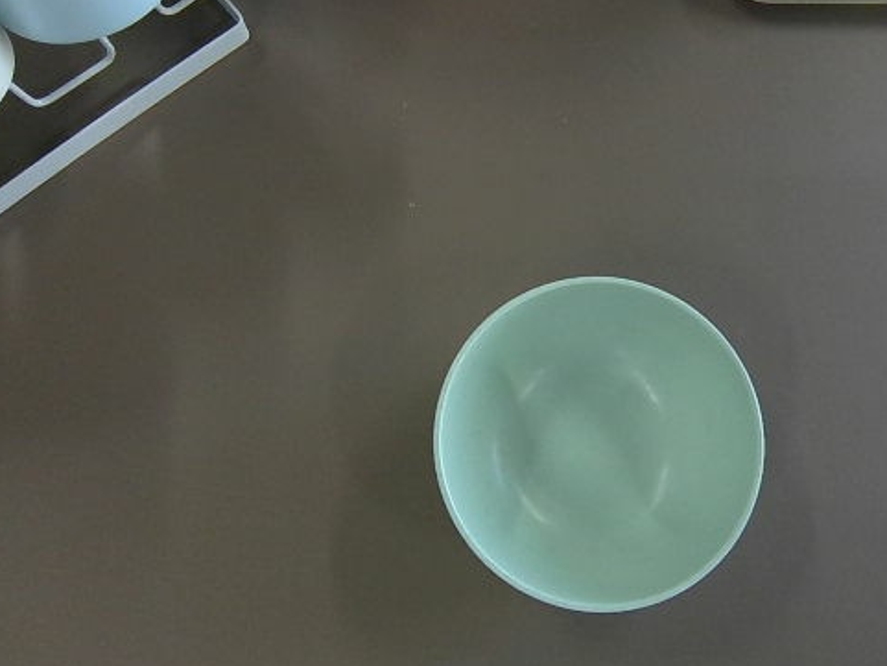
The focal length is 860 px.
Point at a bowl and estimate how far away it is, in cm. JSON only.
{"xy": [600, 443], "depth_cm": 39.8}
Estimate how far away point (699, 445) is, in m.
0.380
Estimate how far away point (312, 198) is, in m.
0.409
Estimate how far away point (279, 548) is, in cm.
37.2
